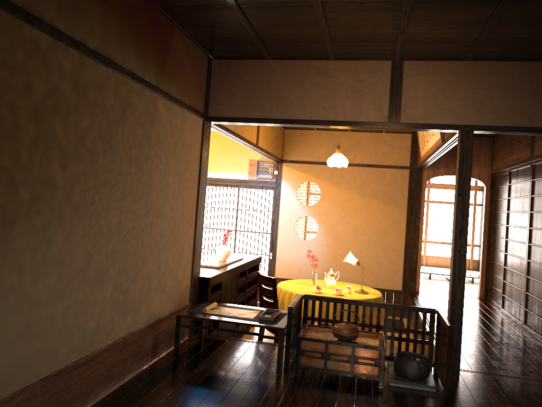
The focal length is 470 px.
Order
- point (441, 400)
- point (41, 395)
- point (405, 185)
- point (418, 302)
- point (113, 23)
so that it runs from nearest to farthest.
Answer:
point (41, 395), point (113, 23), point (441, 400), point (418, 302), point (405, 185)

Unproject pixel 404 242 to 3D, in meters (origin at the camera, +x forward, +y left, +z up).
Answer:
(7.75, -2.20, -0.88)

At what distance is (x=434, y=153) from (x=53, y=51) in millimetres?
4457

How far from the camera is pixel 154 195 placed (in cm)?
347

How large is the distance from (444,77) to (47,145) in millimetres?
3174

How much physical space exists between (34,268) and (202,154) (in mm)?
2257

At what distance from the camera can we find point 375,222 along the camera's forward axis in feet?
25.8

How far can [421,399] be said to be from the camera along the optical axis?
10.6 ft

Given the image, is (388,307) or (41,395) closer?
(41,395)

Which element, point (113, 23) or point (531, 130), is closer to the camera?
point (113, 23)

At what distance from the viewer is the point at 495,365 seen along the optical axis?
161 inches

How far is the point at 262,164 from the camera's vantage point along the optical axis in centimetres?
828

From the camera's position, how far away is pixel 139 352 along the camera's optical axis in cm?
337

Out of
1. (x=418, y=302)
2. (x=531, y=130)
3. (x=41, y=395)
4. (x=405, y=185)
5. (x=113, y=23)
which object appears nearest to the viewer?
(x=41, y=395)

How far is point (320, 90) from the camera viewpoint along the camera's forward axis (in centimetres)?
422

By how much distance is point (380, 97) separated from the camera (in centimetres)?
411

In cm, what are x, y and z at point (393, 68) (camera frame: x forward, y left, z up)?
(409, -106, 106)

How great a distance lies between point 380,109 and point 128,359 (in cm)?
283

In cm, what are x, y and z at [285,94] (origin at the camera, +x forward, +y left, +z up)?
(428, -13, 87)

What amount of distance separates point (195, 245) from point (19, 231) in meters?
2.24

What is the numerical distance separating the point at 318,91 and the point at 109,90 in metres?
2.01

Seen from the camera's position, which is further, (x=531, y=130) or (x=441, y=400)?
(x=531, y=130)

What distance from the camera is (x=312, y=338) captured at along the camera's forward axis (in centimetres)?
348
